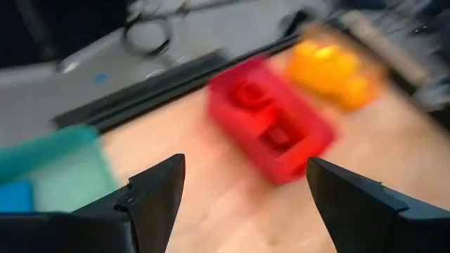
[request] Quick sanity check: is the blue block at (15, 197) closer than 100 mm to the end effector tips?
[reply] no
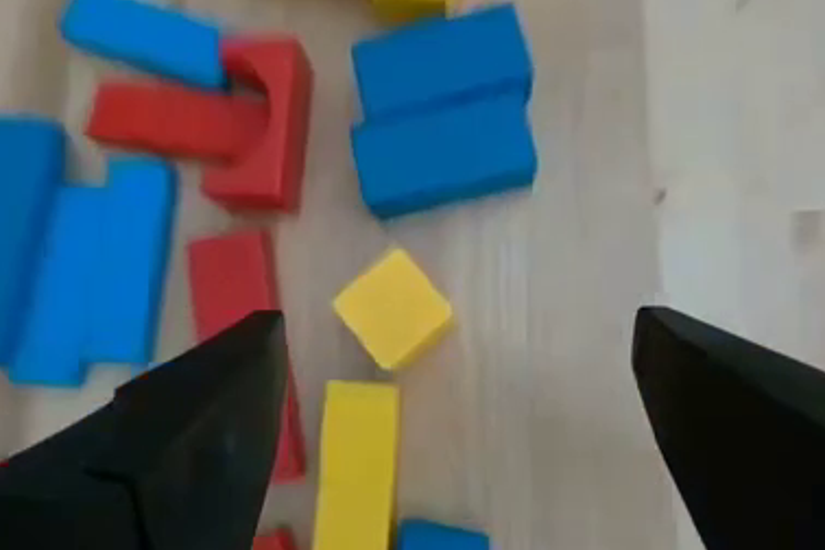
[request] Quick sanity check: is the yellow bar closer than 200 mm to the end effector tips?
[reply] yes
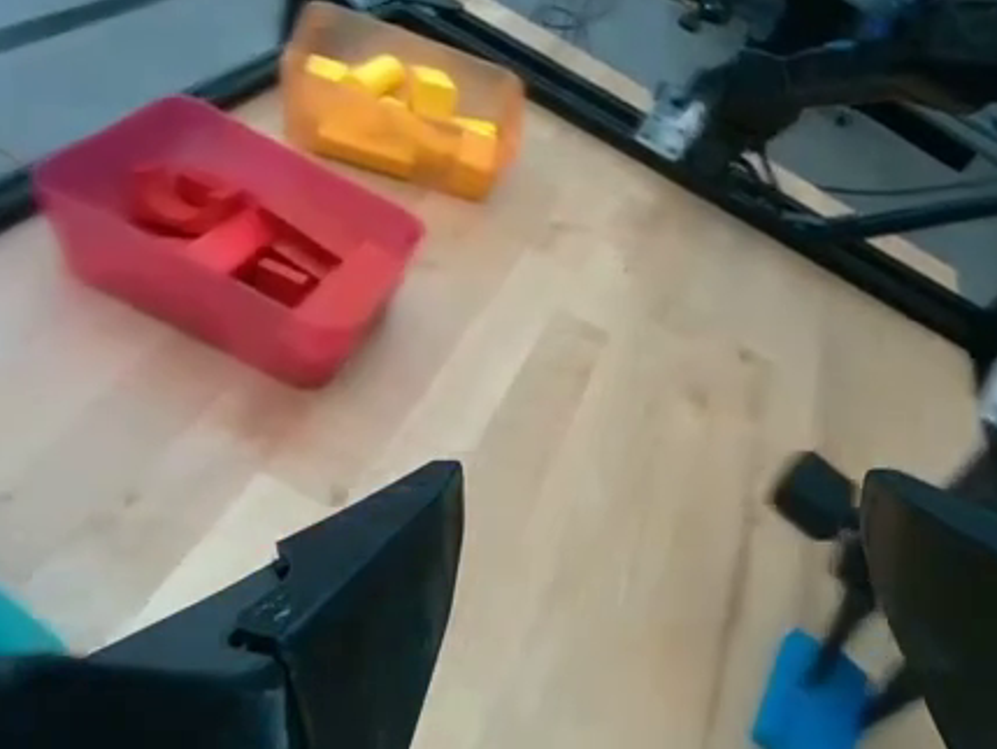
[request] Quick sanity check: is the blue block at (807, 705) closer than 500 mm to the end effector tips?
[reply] yes
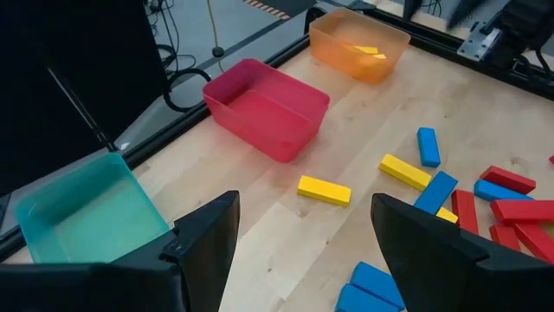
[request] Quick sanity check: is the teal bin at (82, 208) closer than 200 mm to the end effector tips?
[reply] no
